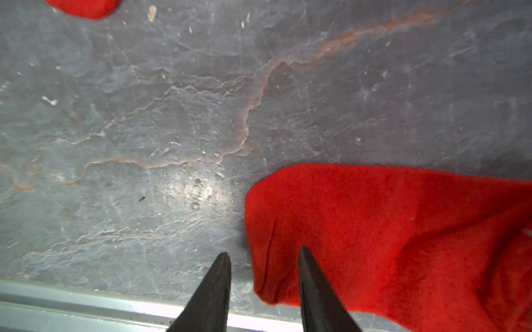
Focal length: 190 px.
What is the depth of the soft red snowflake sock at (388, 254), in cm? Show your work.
Actual size: about 7.9 cm
Edge pixels: (386, 317), (392, 167)
Apparent size = sqrt((392 - 386)^2 + (317 - 167)^2) = 150 px
Distance = focal length * actual size / apparent size = 190 * 7.9 / 150 = 10.0 cm
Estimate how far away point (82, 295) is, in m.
0.13
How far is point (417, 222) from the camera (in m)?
0.10
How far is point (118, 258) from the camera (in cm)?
12.0
